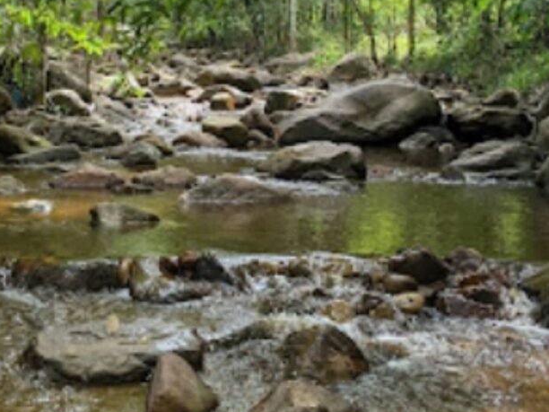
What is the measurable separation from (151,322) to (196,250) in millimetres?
1726

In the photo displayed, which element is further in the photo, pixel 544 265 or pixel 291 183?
pixel 291 183

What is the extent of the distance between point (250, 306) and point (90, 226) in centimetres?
287

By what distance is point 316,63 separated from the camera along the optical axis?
26301 mm

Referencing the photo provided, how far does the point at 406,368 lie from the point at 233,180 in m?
5.40

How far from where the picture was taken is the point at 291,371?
481cm

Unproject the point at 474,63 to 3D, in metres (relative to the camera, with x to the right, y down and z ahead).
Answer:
(4.50, -3.21, 19.43)

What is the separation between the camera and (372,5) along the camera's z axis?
27494mm

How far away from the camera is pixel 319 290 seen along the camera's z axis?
6343 millimetres

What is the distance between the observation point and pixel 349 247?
773 centimetres

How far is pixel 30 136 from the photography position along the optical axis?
13.1 meters

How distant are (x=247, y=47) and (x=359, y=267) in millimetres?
28788

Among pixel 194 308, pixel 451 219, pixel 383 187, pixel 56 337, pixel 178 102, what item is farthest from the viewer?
pixel 178 102

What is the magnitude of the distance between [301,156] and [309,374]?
717 centimetres

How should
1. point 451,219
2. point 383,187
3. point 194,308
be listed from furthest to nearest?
1. point 383,187
2. point 451,219
3. point 194,308

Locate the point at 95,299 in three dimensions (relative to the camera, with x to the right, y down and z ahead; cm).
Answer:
(-132, 69, 618)

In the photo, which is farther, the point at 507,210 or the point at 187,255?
the point at 507,210

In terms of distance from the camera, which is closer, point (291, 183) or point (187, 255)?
point (187, 255)

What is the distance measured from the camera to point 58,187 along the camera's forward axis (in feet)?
35.1

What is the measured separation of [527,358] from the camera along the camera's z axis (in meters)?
5.23

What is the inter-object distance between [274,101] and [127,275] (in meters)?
11.9

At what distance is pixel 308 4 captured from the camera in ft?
106

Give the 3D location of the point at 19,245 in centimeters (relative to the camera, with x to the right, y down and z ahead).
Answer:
(-229, 35, 745)
